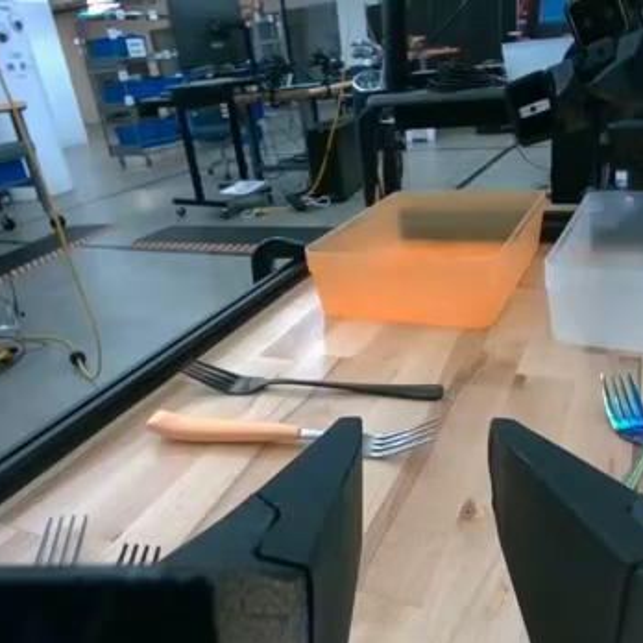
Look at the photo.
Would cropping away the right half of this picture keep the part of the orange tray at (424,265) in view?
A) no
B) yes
A
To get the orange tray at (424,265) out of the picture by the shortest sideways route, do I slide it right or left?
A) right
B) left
A
